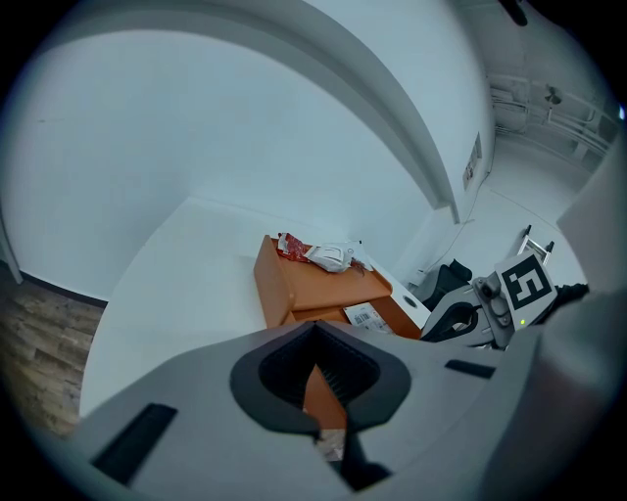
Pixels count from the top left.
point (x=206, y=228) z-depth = 31.2 cm.
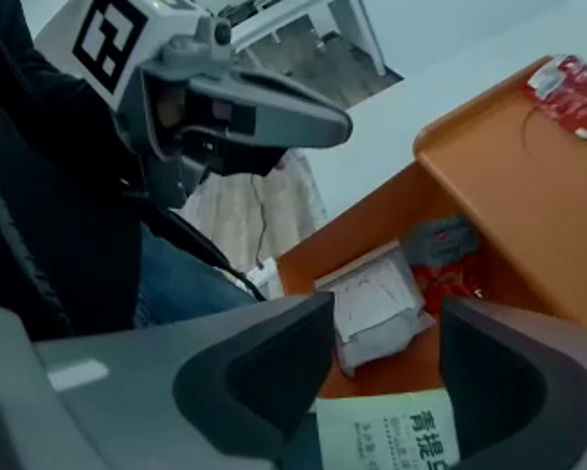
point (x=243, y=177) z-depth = 207.3 cm.
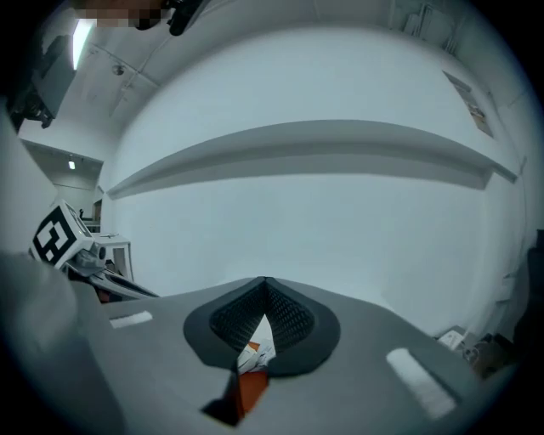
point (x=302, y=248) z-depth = 55.8 cm.
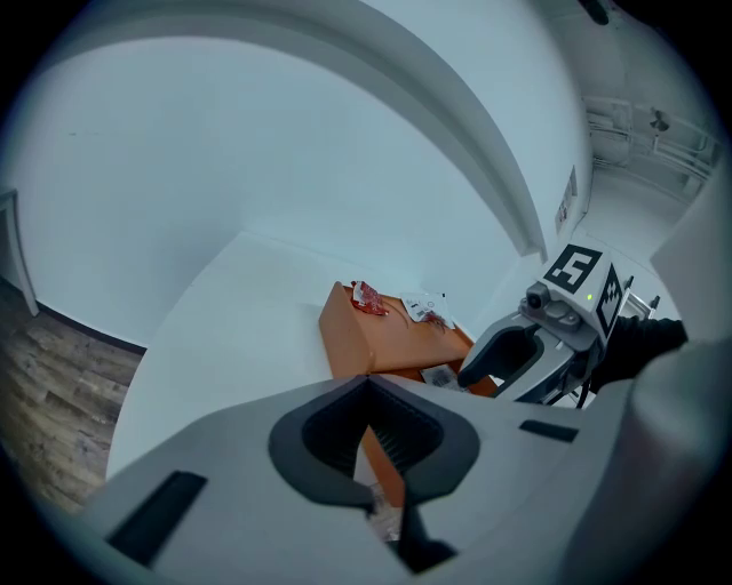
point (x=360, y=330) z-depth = 17.6 cm.
